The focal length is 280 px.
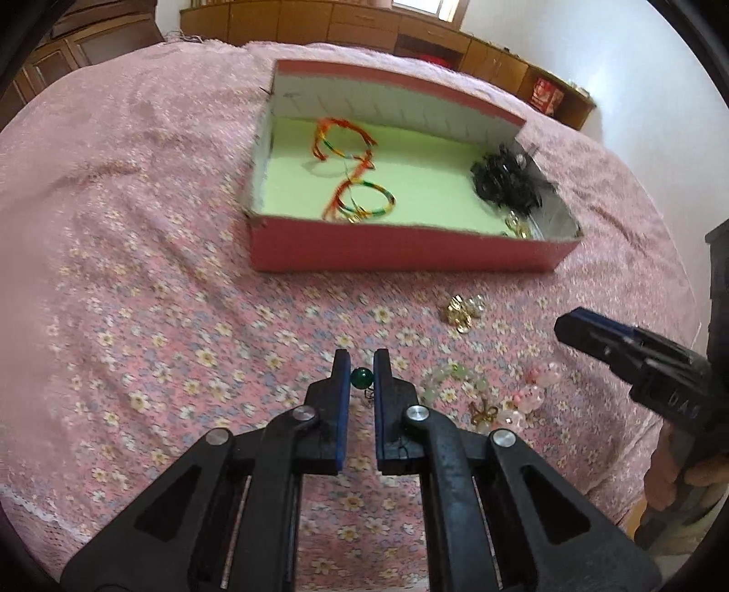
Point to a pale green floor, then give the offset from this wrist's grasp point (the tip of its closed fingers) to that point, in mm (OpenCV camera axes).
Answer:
[433, 186], offset (69, -133, 114)

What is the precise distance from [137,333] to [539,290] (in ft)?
0.947

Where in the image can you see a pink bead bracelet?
[533, 396]

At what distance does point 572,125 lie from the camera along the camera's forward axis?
1.437 meters

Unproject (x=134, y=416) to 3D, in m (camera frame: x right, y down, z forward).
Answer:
(-0.113, 0.063, 0.095)

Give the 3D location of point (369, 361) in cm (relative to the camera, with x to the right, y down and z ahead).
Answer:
(0.5, 3.8, 14.7)

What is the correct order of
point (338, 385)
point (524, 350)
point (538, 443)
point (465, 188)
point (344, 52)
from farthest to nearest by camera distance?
point (344, 52) → point (465, 188) → point (524, 350) → point (538, 443) → point (338, 385)

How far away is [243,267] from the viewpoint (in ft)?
0.521

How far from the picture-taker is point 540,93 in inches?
55.30

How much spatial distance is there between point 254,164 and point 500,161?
0.768ft

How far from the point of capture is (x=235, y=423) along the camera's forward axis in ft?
0.369

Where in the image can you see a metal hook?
[369, 395]

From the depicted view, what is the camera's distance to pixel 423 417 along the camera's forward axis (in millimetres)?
75

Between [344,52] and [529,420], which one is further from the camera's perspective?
[344,52]

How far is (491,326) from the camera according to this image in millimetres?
172

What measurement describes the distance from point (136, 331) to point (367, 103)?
10.19 inches

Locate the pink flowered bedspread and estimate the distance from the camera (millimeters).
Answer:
(137,283), 133 millimeters

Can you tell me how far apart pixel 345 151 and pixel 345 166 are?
0.083 ft

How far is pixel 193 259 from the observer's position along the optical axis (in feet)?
0.493

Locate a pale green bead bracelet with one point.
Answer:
[451,383]

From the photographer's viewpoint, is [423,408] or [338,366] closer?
[423,408]

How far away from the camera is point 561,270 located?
227 millimetres

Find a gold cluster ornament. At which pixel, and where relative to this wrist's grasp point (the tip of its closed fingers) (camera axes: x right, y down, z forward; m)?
(463,312), offset (0.066, -0.021, 0.040)
